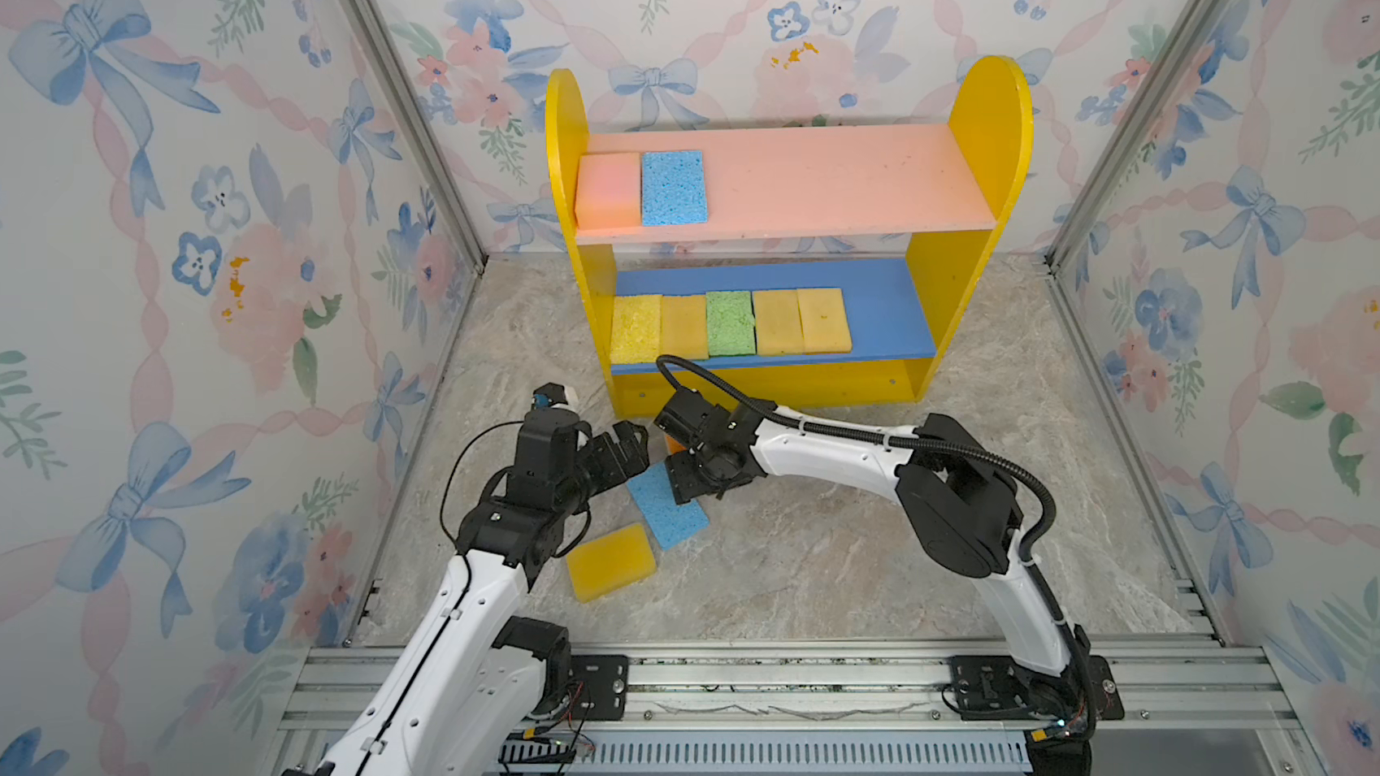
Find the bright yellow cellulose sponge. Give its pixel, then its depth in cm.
(635, 318), 93.1 cm
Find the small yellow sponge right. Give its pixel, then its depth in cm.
(824, 322), 92.3 cm
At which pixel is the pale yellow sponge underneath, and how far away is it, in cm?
(779, 327), 91.9 cm
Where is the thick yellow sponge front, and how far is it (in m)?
(597, 566), 0.831 m
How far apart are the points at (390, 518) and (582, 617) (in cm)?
36.8
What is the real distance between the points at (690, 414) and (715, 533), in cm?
24.5
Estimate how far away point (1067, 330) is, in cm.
113.9
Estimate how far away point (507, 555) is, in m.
0.54
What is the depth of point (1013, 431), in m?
0.99
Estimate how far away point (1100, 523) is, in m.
0.90
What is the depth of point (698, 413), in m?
0.73
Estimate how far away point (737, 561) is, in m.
0.86
